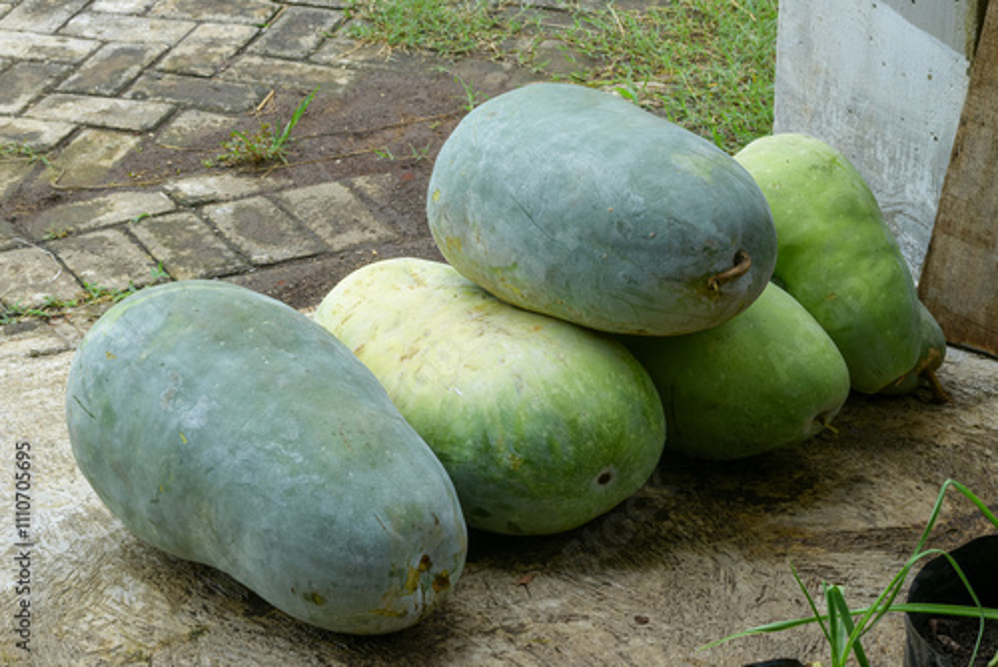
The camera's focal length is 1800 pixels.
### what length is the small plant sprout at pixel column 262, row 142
Estimated 0.19 metres.

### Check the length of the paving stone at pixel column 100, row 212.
Best guess, 0.20 metres.

